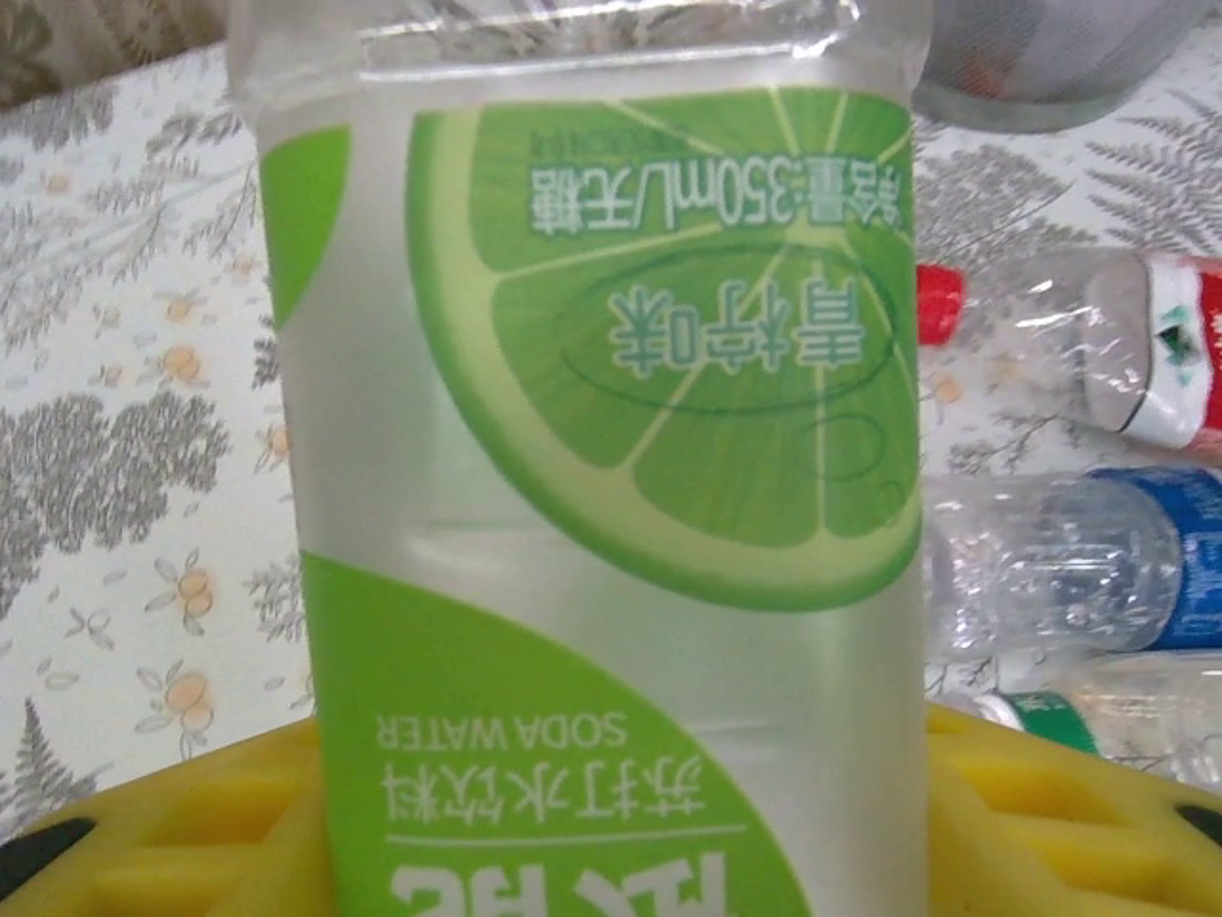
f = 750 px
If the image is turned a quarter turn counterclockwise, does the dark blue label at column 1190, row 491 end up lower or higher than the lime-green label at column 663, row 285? higher
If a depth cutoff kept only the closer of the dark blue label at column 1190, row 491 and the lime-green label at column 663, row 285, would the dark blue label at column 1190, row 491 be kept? no
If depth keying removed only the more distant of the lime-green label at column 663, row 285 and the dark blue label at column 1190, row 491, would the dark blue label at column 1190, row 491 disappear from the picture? yes
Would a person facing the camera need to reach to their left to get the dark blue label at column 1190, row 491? yes
